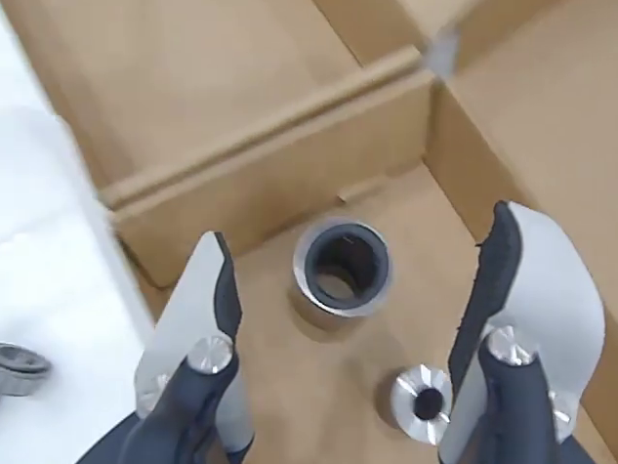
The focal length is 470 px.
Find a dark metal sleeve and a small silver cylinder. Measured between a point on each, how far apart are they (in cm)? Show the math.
Dark metal sleeve: at (344, 274), depth ≈ 26.4 cm
Small silver cylinder: at (422, 402), depth ≈ 23.7 cm
Gap across the image ≈ 7.5 cm
Depth gap = 26.4 − 23.7 = 2.7 cm
Distance = √(gap across the image² + depth gap²) = √(7.5² + 2.7²) = 8.0 cm
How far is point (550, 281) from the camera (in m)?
0.092
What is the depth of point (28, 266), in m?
0.283
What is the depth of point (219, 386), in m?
0.084
